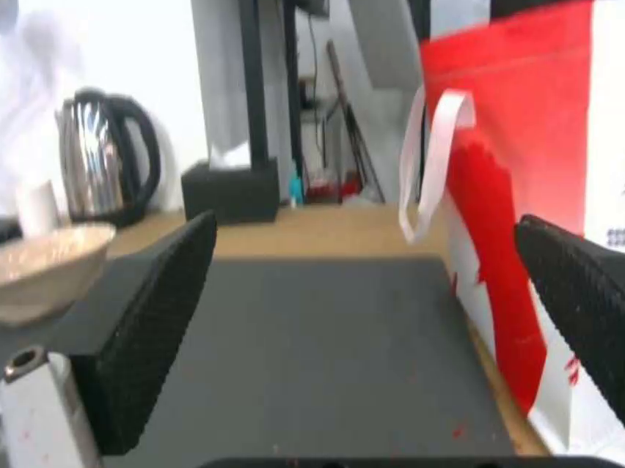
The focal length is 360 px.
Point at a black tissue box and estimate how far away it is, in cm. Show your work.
Location: (243, 196)
Edge pixels: (183, 194), (279, 190)
Size in pixels = √((279 − 183)² + (194 − 190)²) = 96 px
Physical size ≈ 21.1 cm
Distance = focal length × physical size / size in pixels = 360 × 21.1 / 96 = 79.1 cm
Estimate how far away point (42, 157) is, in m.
0.935
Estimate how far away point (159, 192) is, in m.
0.937
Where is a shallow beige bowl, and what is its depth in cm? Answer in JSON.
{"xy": [34, 277], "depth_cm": 49.3}
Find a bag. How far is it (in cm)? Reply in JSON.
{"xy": [555, 102], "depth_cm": 26.7}
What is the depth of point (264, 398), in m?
0.388
